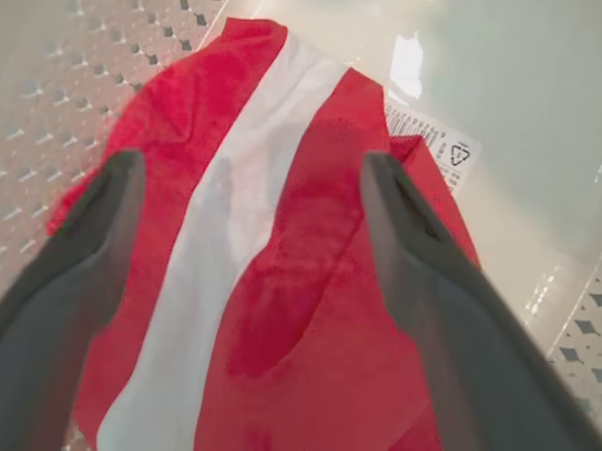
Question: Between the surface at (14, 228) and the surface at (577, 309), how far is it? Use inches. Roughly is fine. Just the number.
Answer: 9

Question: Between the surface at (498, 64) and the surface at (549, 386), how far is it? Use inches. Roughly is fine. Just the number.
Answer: 8

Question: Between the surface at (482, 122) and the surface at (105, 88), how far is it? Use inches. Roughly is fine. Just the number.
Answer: 7

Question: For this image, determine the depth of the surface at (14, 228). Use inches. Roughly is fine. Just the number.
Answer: 5

